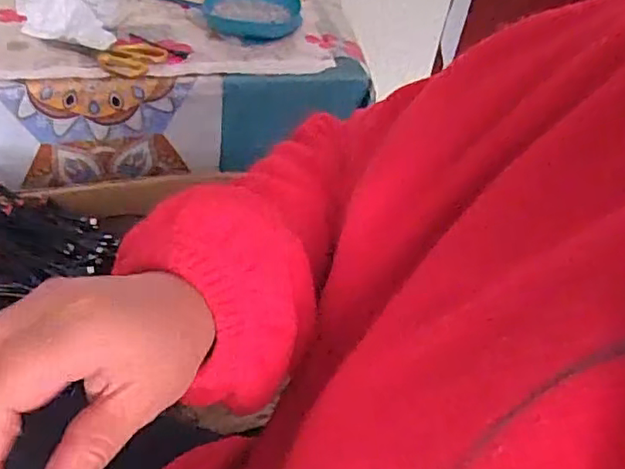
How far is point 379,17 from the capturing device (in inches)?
67.75

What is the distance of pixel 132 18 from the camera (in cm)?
85.1

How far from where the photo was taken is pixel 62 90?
2.382 ft

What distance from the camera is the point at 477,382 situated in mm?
216

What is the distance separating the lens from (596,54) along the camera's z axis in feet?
0.86

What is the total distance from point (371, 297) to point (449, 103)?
0.318 ft

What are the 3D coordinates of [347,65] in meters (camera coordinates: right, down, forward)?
(0.039, -0.228, 0.846)

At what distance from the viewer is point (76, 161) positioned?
796 mm

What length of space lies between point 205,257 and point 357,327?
0.09 metres

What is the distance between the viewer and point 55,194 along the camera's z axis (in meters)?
0.72

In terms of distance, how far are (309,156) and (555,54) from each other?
0.15m

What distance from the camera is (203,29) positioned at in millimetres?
852

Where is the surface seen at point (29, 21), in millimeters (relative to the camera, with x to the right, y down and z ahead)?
(-393, -296, 800)

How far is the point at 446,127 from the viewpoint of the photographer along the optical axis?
0.29m

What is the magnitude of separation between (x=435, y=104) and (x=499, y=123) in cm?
3.1

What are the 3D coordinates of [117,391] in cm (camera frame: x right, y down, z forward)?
(-7.8, 6.1, 23.3)

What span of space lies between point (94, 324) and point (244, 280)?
86mm

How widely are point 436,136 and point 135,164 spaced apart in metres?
0.62
